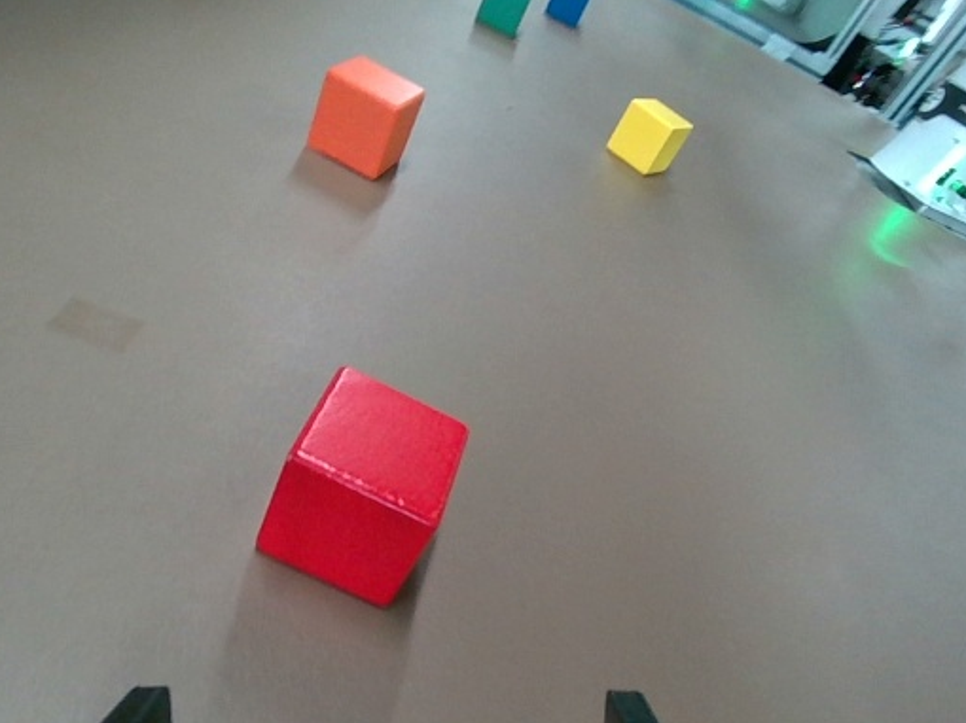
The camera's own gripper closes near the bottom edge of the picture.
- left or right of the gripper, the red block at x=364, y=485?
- Left, that's it.
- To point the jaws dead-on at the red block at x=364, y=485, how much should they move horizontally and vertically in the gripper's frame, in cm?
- It's 1 cm to the left and 4 cm up.
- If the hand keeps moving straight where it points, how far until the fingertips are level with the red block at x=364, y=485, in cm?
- It's 5 cm.
